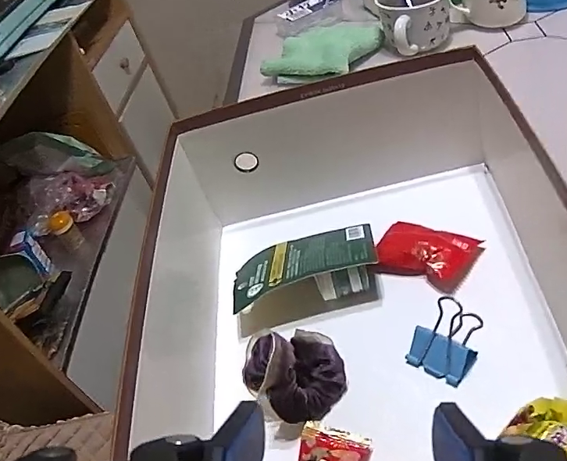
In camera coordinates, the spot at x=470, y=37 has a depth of 65 cm.
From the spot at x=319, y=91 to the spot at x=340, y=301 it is 16 cm.
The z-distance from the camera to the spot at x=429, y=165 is 48 cm.
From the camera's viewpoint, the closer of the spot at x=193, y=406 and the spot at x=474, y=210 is the spot at x=193, y=406.
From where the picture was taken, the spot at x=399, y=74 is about 42 cm away.
